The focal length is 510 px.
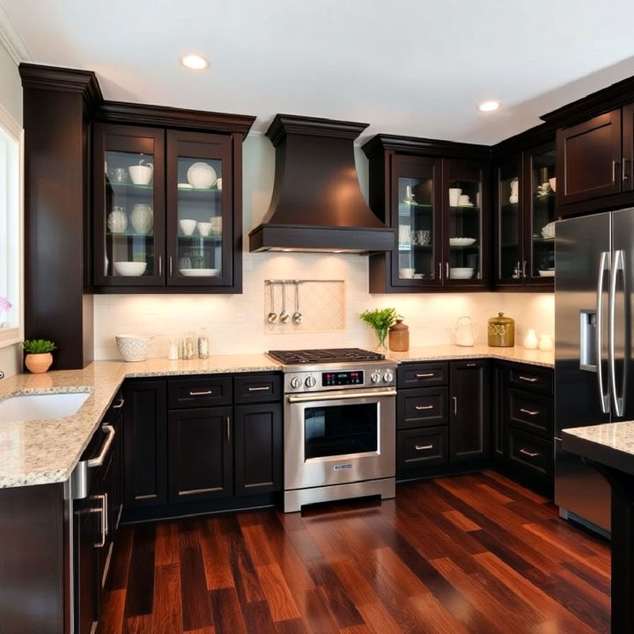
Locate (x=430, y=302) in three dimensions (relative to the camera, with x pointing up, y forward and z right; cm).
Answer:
(13, 446, 99)

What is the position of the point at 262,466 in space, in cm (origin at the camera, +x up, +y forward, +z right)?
(-97, 329, -35)

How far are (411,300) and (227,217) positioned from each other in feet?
5.78

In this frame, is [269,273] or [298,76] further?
[269,273]

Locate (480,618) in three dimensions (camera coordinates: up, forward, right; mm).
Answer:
(-1284, 2162, 695)

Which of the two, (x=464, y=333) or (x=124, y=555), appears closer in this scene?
(x=124, y=555)

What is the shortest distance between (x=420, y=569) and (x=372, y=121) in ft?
9.51

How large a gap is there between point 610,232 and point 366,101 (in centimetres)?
166

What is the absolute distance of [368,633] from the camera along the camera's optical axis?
6.79 ft

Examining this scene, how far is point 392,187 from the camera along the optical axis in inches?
156

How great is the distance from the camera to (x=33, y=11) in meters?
2.25

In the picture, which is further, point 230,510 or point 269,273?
point 269,273

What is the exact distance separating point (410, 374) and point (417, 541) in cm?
119

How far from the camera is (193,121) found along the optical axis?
11.3ft

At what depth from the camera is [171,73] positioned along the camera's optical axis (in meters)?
2.86

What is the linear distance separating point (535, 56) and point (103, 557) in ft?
10.4

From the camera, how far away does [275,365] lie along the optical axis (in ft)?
10.8

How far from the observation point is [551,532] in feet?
9.67

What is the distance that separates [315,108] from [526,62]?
4.32ft

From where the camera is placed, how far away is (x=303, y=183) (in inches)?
144

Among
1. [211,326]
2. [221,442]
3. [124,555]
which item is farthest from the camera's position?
[211,326]

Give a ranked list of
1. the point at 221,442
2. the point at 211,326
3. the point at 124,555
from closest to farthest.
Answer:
1. the point at 124,555
2. the point at 221,442
3. the point at 211,326

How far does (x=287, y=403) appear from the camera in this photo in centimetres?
327
